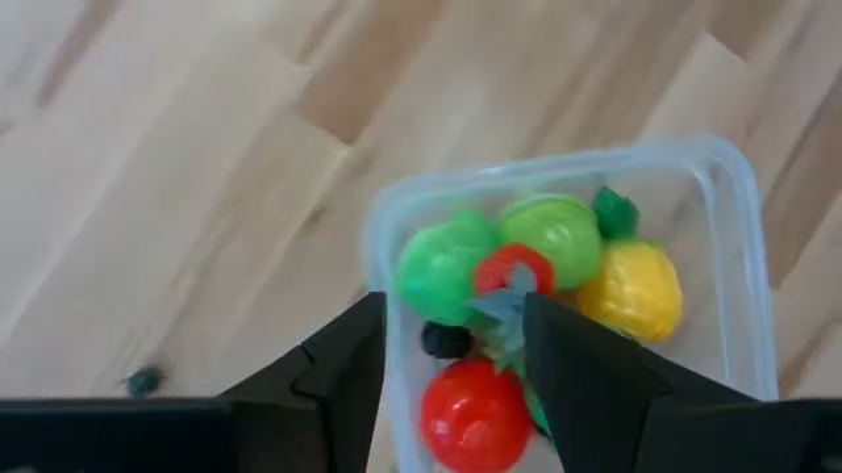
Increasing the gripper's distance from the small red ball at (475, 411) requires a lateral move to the left.
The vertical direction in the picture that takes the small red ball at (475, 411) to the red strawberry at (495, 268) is up.
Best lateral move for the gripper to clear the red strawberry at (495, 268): left.
